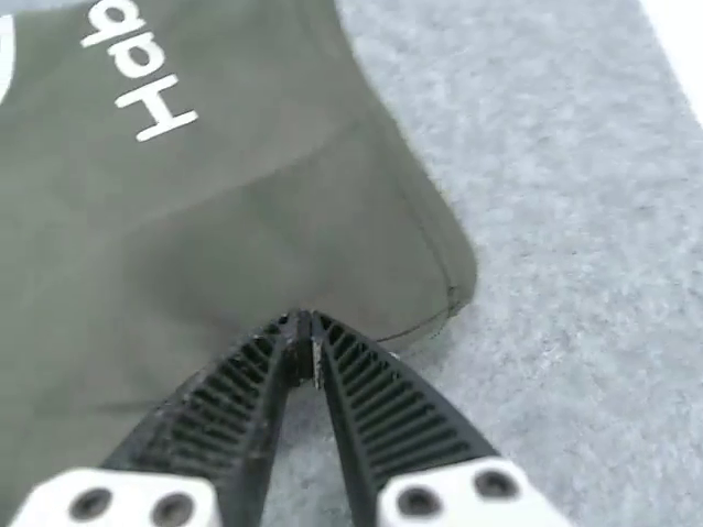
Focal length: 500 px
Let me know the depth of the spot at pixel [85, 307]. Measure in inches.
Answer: 5.2
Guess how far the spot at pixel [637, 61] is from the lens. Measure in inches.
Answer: 12.7
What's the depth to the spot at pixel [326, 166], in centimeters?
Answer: 17.7
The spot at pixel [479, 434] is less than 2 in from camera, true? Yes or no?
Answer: no
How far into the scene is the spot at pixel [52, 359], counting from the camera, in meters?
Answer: 0.124
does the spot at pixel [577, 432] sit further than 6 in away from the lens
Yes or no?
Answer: yes
